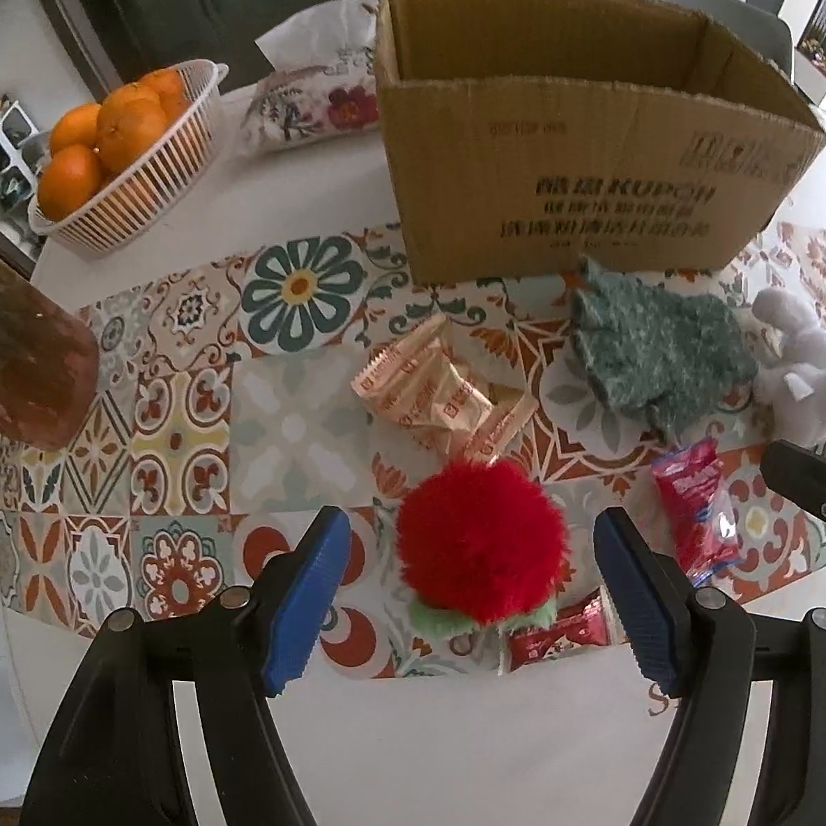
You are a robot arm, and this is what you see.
If you stretched a string from the red pompom seen at (478, 532) straight to the cardboard box seen at (555, 126), how long would it be?
[A] 11.7cm
[B] 16.5cm
[C] 23.3cm
[D] 8.3cm
B
What's the depth of the red pompom in this frame?
[A] 8.2cm
[B] 15.4cm
[C] 4.4cm
[D] 2.3cm
B
What would you say the width of the red pompom is?
[A] 1.5cm
[B] 3.3cm
[C] 7.1cm
[D] 15.4cm
C
